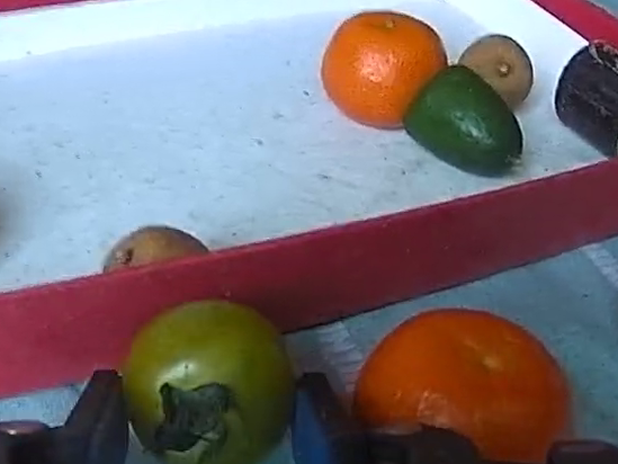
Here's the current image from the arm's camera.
In terms of distance to the camera, which is greater: the green tomato located at (x=209, y=375) or the red shallow box? Answer in a sentence. -> In this photo, of the green tomato located at (x=209, y=375) and the red shallow box, the more distant one is the red shallow box.
Tell me how far into the scene the dark green fruit located at (x=459, y=116) sits, measured from the camera. No need to be exact. Answer in a sentence. -> Seen from the camera, the dark green fruit located at (x=459, y=116) lies at a depth of 26 centimeters.
Measure how far the dark green fruit located at (x=459, y=116) and the red shallow box located at (x=78, y=105) are from each other. No need to be exact. Answer in a sentence. -> Going straight from the dark green fruit located at (x=459, y=116) to the red shallow box located at (x=78, y=105) covers 13 centimeters.
Looking at the picture, what's the actual width of the dark green fruit located at (x=459, y=116)? No need to be exact. Answer in a sentence. -> The real-world width of the dark green fruit located at (x=459, y=116) is close to 4 centimeters.
